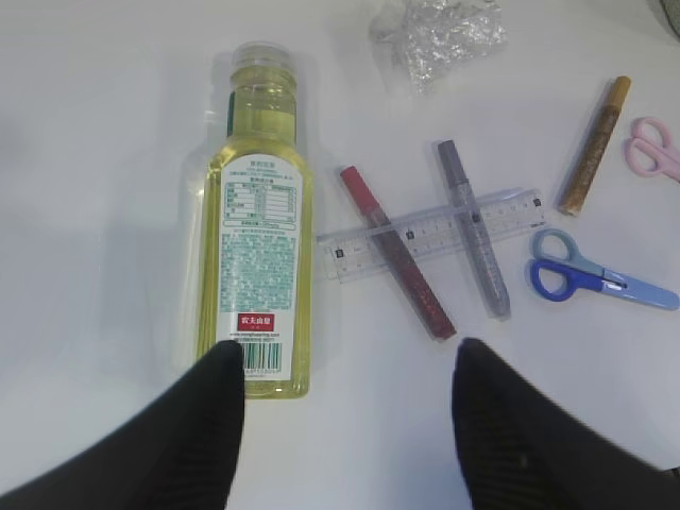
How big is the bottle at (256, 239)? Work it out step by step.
Actual size ~ 20.2 cm
Opposite edges: (252, 397), (263, 43)
Apparent size = sqrt((263 - 252)**2 + (397 - 43)**2) = 354 px
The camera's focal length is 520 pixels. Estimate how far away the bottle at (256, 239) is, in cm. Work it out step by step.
Depth = focal length * actual size / apparent size = 520 * 20.2 / 354 = 29.7 cm
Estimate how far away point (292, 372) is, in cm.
26.5
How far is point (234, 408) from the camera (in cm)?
10.8
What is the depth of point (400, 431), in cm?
33.0
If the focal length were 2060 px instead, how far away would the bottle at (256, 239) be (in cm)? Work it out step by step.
Depth = focal length * actual size / apparent size = 2060 * 20.2 / 354 = 117.5 cm
